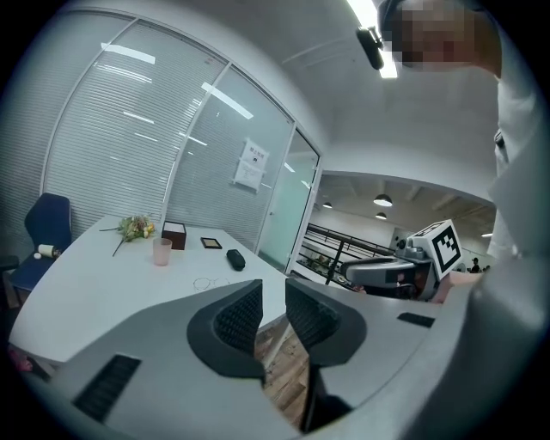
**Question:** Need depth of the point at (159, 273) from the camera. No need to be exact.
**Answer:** 0.36 meters

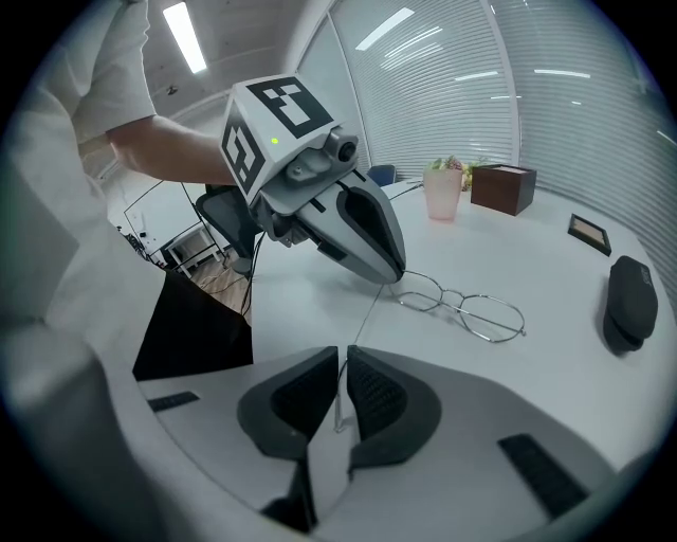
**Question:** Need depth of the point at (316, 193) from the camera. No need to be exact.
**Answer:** 0.12 meters

